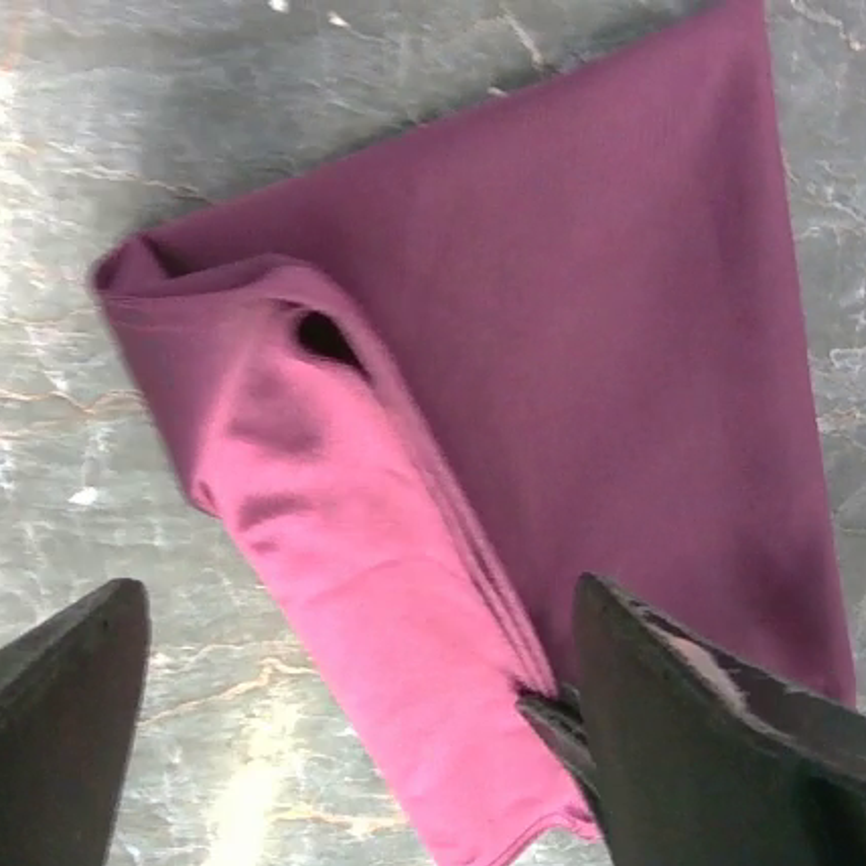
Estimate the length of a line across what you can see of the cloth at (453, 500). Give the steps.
True span ~ 17.0 cm
Edges: (263, 577), (805, 360)
Span in pixels = sqrt((805 - 263)**2 + (577 - 360)**2) = 584 px
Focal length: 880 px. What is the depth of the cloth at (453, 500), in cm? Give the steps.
Depth = focal length * true span / span in pixels = 880 * 17.0 / 584 = 25.6 cm
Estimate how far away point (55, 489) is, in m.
0.24
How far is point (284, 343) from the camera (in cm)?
20.8
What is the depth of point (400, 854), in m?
0.33
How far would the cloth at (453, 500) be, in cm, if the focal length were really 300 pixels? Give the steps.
Depth = focal length * true span / span in pixels = 300 * 17.0 / 584 = 8.7 cm
